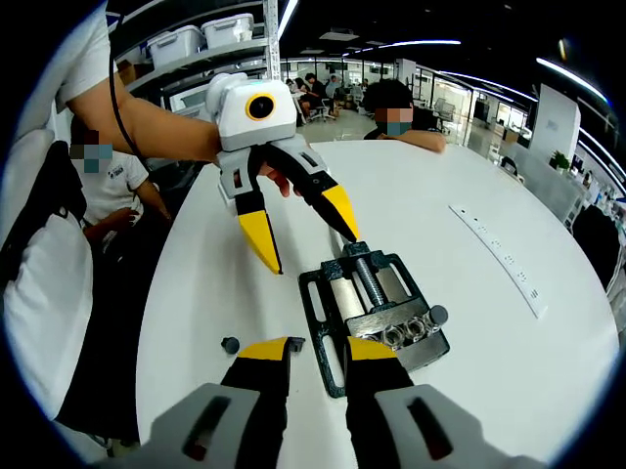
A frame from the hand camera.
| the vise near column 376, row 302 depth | 18.8 cm |
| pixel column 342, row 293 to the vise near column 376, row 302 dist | 3.7 cm |
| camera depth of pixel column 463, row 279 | 23.5 cm |
